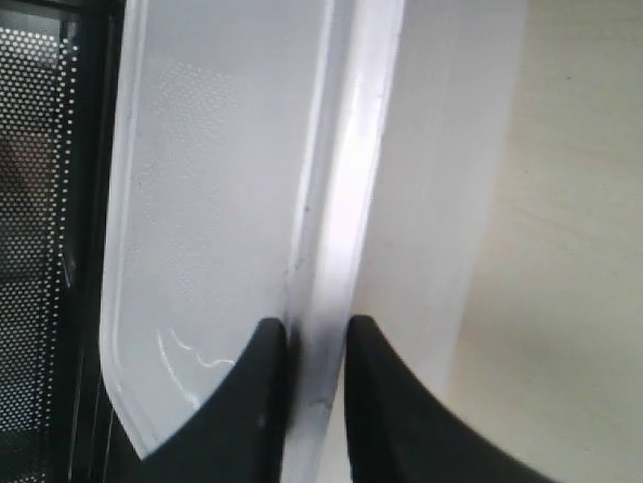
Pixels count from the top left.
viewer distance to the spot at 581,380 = 12.0 centimeters
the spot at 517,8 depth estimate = 13.3 centimeters
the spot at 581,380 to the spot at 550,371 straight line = 0.8 centimeters
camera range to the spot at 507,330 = 13.6 centimeters
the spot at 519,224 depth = 13.3 centimeters
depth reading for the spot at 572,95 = 12.1 centimeters
